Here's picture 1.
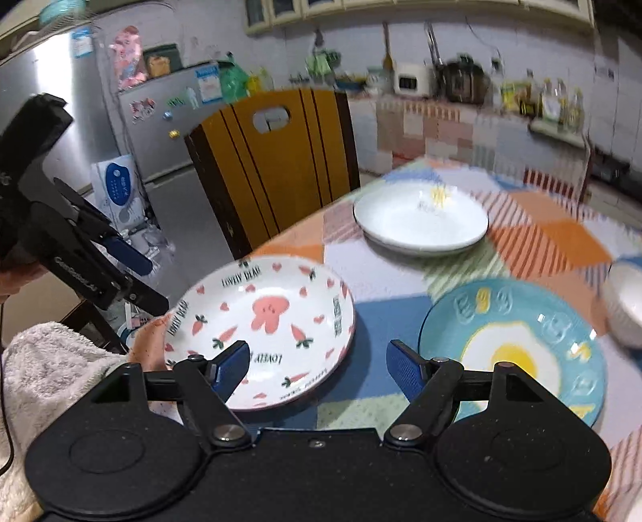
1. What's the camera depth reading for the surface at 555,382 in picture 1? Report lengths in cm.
Approx. 20.4 centimetres.
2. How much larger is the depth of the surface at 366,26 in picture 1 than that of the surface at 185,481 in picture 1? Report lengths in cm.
Approx. 139.1 centimetres.
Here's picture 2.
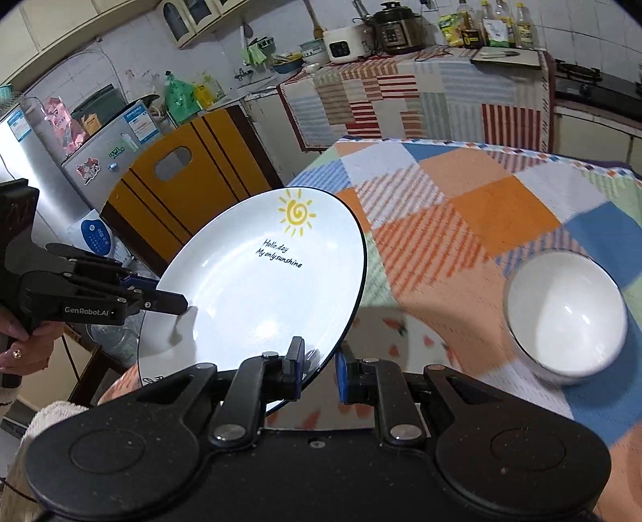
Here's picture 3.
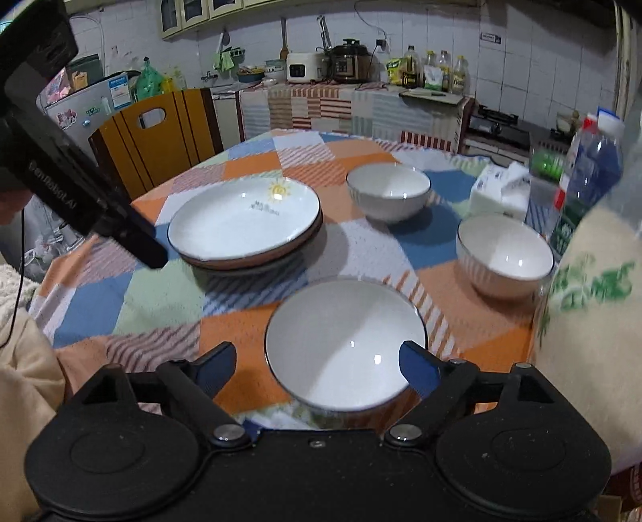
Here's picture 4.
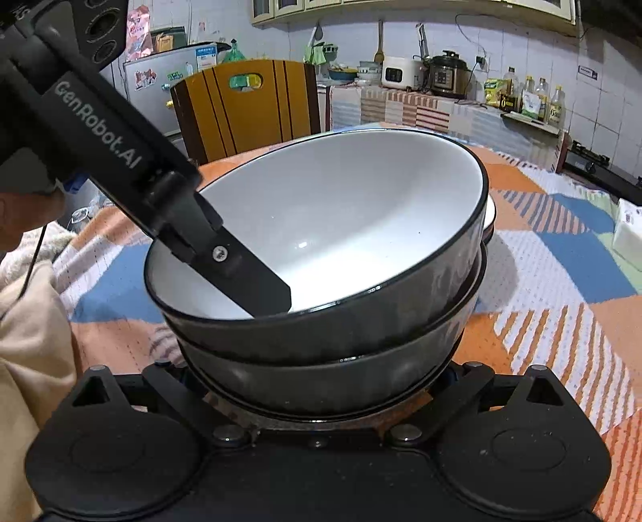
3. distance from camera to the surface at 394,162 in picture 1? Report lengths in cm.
Approx. 150.9 centimetres.
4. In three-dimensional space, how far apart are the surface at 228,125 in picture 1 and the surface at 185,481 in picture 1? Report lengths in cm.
Approx. 60.9 centimetres.
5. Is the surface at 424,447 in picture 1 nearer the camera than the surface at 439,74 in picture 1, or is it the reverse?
The surface at 424,447 in picture 1.
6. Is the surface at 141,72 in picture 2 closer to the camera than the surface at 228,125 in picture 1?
No.
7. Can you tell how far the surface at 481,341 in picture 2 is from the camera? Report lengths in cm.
Approx. 25.0 centimetres.
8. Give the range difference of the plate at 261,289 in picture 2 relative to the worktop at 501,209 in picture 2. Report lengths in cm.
Approx. -12.8 centimetres.
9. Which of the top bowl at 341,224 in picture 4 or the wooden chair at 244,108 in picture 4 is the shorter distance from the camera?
The top bowl.
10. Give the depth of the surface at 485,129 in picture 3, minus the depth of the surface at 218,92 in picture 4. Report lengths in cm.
50.9 centimetres.
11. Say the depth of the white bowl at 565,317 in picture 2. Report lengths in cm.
Approx. 20.8 centimetres.
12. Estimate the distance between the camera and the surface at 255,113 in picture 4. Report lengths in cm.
Approx. 68.7 centimetres.
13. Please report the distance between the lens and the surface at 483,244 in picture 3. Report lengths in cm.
Approx. 32.8 centimetres.
